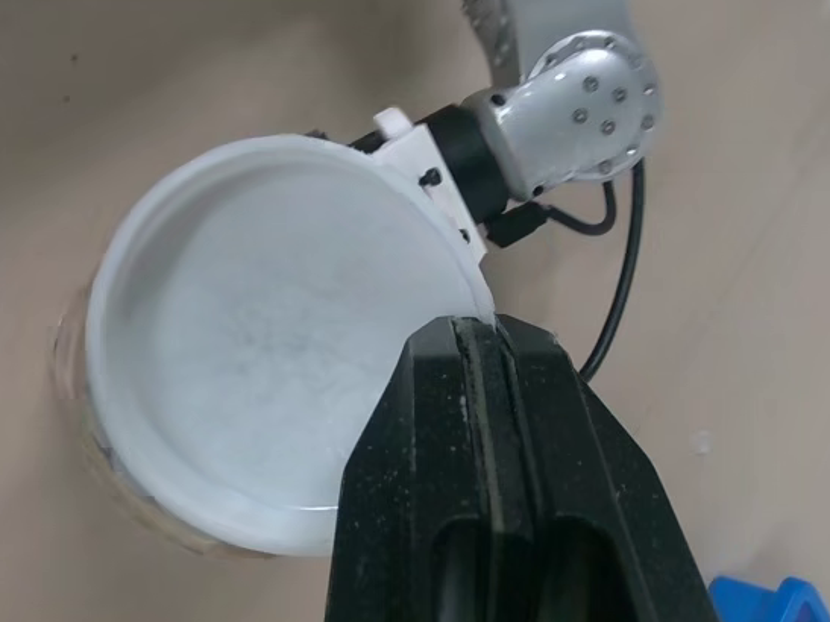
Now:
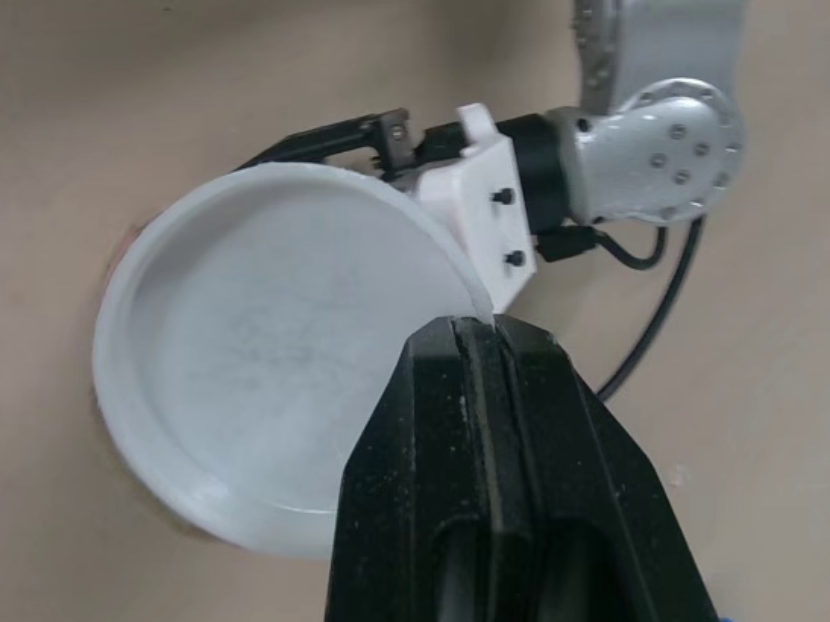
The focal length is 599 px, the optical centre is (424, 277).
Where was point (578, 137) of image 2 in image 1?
[496, 112]
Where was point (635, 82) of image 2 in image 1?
[537, 47]
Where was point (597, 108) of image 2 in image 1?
[508, 82]
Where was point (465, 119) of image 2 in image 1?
[381, 124]
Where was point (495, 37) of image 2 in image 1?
[398, 53]
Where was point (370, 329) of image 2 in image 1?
[296, 332]
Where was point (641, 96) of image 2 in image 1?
[546, 58]
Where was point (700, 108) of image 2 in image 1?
[607, 57]
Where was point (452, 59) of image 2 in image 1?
[362, 83]
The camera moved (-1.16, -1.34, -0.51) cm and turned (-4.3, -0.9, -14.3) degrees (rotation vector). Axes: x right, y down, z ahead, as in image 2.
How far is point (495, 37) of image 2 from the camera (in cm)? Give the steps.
Same point in image 1: (398, 53)
Lens distortion: small
Corrected for the turn = (398, 53) rotated by (4.3, 0.9, 14.3) degrees = (470, 2)
Parallax in y = 2 − 37 = -35 px
Pixels from centre = 2 − 277 = -275 px
Depth = (focal length × move down − pixels from centre × move ahead) / parallax = (599 × (-1.34) − (-275) × (-0.51)) / (-35) = (-802.66 − 140.25) / (-35) = -942.91 / (-35) = 26.9 cm
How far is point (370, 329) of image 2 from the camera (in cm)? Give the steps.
Same point in image 1: (296, 332)
Lens distortion: small
Corrected for the turn = (296, 332) rotated by (4.3, 0.9, 14.3) degrees = (302, 255)
Parallax in y = 255 − 329 = -74 px
Pixels from centre = 255 − 277 = -22 px
Depth = (focal length × move down − pixels from centre × move ahead) / parallax = (599 × (-1.34) − (-22) × (-0.51)) / (-74) = (-802.66 − 11.22) / (-74) = -813.88 / (-74) = 11.0 cm
